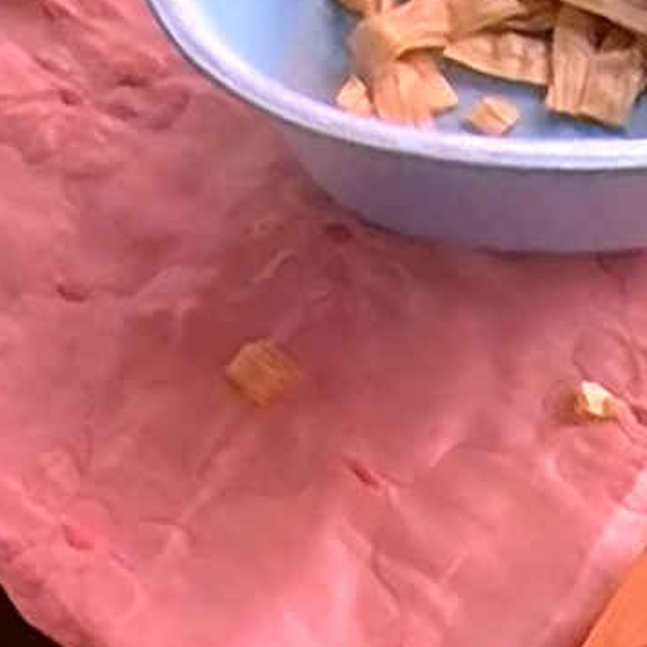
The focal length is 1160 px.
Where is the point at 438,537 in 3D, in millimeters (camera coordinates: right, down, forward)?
(37, 68, 369)

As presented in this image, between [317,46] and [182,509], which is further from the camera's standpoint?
[317,46]

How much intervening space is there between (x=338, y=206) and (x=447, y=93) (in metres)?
0.066

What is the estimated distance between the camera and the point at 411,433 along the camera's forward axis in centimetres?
38.9

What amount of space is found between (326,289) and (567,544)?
0.424 feet

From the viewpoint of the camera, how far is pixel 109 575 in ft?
1.232

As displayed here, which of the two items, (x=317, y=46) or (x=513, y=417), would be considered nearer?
(x=513, y=417)

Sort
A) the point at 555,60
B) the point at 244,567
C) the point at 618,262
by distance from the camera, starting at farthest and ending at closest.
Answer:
1. the point at 555,60
2. the point at 618,262
3. the point at 244,567

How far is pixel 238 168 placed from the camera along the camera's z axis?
1.510 ft

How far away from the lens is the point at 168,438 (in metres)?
0.398

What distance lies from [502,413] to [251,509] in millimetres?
89

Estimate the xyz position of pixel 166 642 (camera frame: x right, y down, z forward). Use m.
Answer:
(-0.047, 0.097, 0.360)

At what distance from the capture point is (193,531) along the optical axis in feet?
1.246

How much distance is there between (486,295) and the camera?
1.364 feet

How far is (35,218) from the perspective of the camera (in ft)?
1.508

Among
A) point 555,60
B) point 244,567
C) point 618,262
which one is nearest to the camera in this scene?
point 244,567

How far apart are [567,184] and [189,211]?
0.144 metres

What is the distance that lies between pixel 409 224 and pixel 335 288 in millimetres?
38

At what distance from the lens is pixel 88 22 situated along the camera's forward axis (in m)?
0.506

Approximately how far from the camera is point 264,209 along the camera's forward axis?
448 mm

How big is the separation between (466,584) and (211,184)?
189 millimetres

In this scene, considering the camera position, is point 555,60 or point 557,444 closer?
point 557,444

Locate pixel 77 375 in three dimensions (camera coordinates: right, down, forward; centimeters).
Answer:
(-8.7, 1.8, 41.9)
